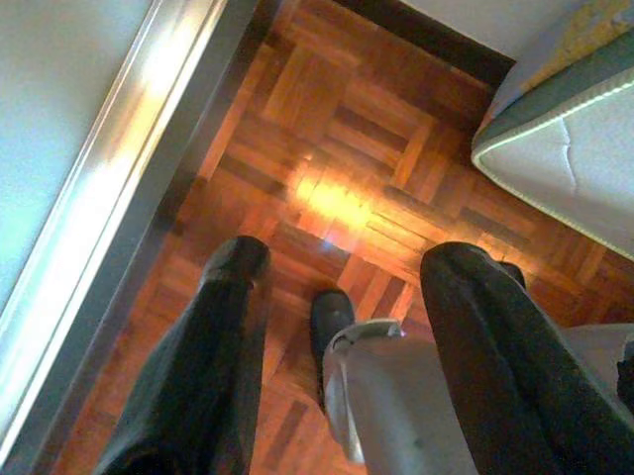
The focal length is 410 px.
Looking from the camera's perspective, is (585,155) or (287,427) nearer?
(585,155)

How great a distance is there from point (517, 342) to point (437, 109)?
2.082 ft

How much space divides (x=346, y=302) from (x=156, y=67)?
0.405 meters

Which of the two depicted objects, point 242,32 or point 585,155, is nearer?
point 585,155

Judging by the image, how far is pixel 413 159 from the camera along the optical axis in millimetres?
643

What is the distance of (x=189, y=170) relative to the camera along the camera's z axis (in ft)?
1.914

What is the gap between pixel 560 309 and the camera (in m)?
0.667

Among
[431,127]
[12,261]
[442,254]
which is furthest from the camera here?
[431,127]

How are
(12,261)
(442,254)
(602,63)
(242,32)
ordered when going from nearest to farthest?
(442,254) < (602,63) < (12,261) < (242,32)

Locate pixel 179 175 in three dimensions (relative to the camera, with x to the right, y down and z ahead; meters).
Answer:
(-0.194, -0.084, 0.556)

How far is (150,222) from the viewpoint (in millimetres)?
527

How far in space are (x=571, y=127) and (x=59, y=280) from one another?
0.521 meters

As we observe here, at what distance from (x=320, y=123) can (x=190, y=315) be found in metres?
0.602

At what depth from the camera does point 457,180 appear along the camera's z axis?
0.650 meters

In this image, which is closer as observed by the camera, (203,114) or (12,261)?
(12,261)

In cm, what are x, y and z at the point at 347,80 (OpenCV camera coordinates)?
(4.2, -24.5, 63.1)

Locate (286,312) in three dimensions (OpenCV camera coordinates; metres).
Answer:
(-0.054, 0.121, 0.646)

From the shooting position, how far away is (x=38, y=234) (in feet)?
1.293

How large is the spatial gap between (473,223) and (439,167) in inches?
4.16

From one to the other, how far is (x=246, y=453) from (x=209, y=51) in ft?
1.591

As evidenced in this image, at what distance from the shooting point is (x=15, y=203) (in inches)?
13.74

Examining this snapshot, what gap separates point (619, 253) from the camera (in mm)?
650

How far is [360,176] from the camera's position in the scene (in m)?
0.644
